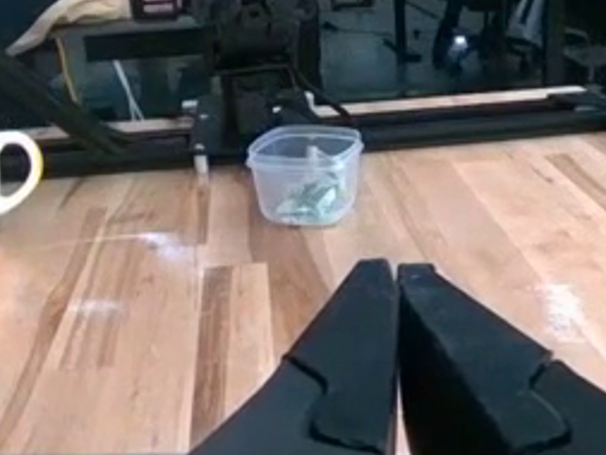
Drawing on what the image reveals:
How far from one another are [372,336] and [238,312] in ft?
1.40

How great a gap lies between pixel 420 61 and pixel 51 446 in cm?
316.5

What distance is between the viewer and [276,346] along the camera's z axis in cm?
46.5

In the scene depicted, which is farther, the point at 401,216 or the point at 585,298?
the point at 401,216

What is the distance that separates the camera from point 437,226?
1.976 ft

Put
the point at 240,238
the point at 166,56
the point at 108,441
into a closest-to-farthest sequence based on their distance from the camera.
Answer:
the point at 108,441 → the point at 240,238 → the point at 166,56

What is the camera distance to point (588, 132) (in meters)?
0.79

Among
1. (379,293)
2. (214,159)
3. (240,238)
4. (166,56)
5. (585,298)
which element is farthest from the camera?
(166,56)

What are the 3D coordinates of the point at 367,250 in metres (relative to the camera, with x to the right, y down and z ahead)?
(0.047, 0.015, 0.571)

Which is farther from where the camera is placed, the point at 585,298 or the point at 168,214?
the point at 168,214

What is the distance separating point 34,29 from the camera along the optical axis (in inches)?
46.72

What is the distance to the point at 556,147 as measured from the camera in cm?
74.6

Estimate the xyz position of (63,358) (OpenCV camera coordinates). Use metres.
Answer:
(-0.140, 0.075, 0.467)

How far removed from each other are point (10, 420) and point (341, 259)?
243 mm

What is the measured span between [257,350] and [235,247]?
14.1 centimetres

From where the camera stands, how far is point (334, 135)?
64.6cm

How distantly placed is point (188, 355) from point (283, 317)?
66mm

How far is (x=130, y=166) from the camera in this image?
29.96 inches

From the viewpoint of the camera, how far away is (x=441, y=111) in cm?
83.8

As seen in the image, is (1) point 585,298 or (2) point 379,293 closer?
(2) point 379,293

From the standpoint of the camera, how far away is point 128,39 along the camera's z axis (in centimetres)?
121.5

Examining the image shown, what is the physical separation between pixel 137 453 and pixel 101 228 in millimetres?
284

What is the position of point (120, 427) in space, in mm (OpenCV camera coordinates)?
(-92, 100, 406)
